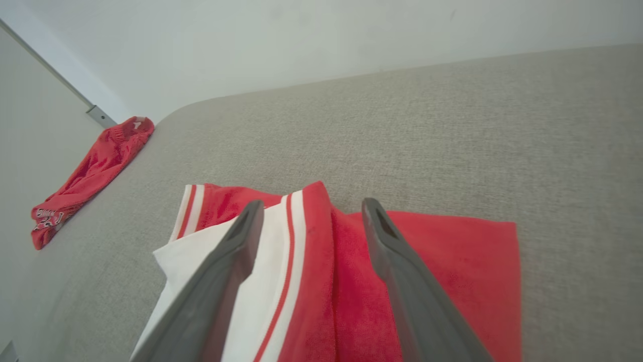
[request] Estimate the camera's range to pixel (x=385, y=190).
(A) 36.5 centimetres
(B) 18.1 centimetres
[reply] (B)
[request] From the camera's point of view, which is nearer: pixel (x=513, y=183) or pixel (x=357, y=54)?
(A) pixel (x=513, y=183)
(B) pixel (x=357, y=54)
[reply] (A)
[request] Quick sanity check: pixel (x=547, y=131) more than 7 centimetres out from the camera?
(A) No
(B) Yes
[reply] (B)
